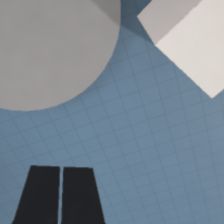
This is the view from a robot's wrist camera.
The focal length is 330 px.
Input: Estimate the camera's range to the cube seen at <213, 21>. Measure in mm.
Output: 141
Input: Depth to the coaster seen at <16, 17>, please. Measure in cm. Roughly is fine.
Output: 16
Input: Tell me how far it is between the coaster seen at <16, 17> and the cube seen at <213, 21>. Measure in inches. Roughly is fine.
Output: 4
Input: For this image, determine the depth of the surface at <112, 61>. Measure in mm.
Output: 187
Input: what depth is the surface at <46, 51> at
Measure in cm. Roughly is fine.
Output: 17
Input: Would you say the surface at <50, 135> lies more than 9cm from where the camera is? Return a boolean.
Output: True
